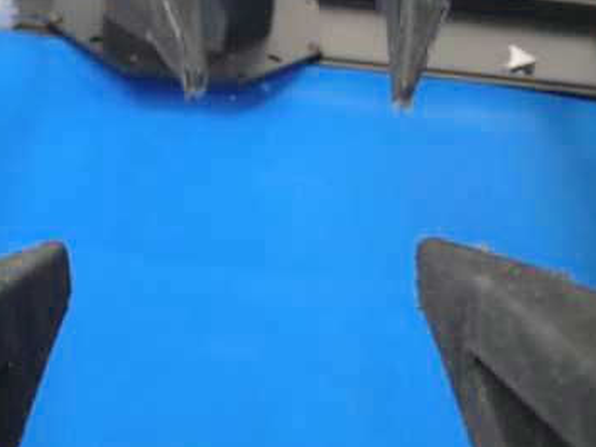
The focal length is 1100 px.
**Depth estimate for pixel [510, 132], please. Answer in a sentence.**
I'd say 78.2 cm.

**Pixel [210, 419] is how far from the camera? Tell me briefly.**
Roughly 51.6 cm from the viewpoint.

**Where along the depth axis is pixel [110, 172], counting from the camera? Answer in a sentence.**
Pixel [110, 172] sits about 66.0 cm away.

